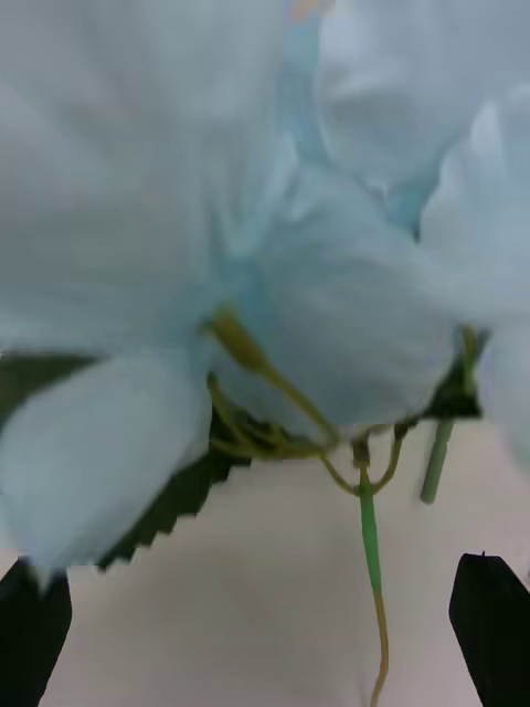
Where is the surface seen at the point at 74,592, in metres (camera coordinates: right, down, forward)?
(-0.069, 0.087, 0.157)

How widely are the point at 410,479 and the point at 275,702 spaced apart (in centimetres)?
11.8

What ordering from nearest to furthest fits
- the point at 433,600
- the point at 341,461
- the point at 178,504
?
the point at 178,504 → the point at 341,461 → the point at 433,600

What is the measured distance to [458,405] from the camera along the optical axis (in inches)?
7.70

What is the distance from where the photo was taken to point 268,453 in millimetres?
166

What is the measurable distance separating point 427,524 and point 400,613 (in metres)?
0.047

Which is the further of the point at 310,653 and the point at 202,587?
the point at 310,653

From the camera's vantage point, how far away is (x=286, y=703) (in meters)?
0.196

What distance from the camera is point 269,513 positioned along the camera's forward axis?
0.578 feet

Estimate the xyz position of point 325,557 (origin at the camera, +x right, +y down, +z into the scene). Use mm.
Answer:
(27, 89, 188)

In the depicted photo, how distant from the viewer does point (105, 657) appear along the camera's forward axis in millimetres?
165

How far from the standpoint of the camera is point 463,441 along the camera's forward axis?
20.1cm

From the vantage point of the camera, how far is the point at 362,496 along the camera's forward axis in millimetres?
189

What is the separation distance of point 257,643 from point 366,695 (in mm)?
72

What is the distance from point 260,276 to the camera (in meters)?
0.150

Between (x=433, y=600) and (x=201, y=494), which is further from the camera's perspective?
(x=433, y=600)

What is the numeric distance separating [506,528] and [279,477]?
0.433ft

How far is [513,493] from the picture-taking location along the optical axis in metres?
0.217

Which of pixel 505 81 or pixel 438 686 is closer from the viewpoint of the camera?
pixel 505 81

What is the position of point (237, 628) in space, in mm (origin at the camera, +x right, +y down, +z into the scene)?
(-10, 116, 181)

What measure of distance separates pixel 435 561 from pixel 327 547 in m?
0.062

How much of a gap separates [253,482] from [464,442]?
0.336 feet

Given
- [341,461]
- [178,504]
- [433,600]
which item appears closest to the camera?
[178,504]
